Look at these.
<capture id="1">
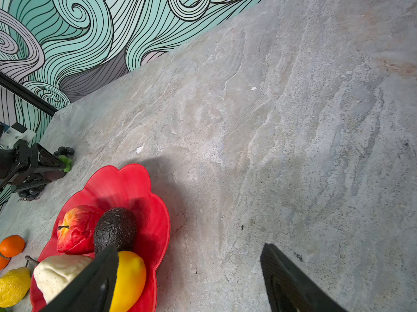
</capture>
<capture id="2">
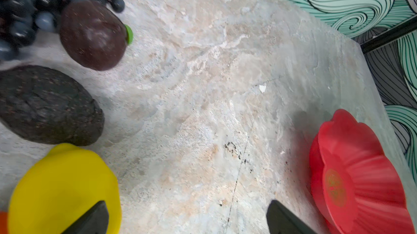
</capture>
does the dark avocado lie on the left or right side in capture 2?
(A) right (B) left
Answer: (B)
